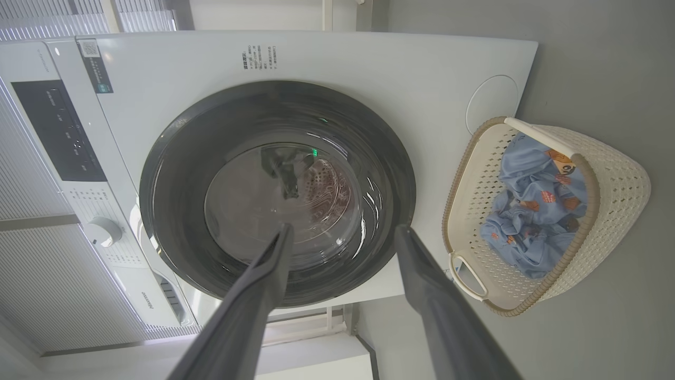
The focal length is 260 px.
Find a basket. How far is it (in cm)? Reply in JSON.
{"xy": [615, 176], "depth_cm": 27.2}
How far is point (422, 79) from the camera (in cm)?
41.1
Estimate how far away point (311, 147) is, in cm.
44.1
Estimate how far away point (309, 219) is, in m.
0.55
